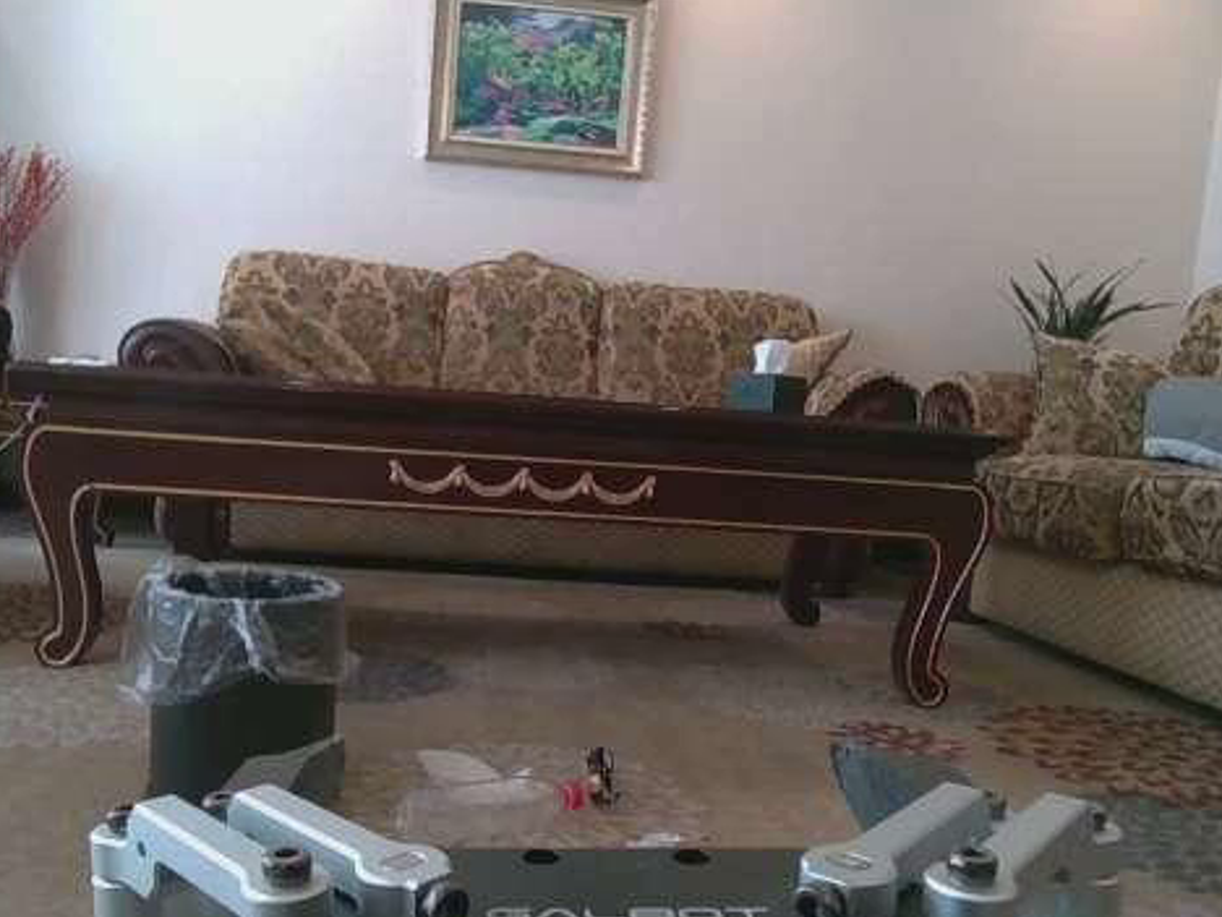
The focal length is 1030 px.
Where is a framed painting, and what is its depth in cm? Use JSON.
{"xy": [539, 61], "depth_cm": 364.7}
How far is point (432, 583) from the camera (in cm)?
276.3
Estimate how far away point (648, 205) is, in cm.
374.1
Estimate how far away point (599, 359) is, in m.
3.50
